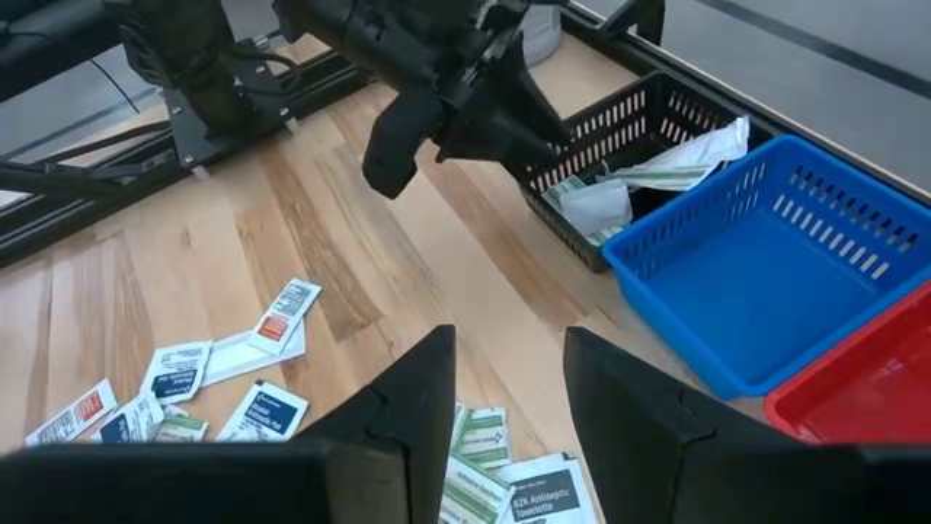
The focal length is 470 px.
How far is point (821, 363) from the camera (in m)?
0.22
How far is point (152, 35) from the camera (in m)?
0.39
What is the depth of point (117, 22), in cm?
39.2
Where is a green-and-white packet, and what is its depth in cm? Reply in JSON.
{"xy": [483, 444], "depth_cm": 28.2}
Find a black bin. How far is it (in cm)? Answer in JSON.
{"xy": [661, 111], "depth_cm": 38.0}
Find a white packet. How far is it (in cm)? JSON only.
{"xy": [95, 405], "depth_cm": 35.2}
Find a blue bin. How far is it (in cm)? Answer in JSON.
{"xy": [783, 252], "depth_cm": 31.3}
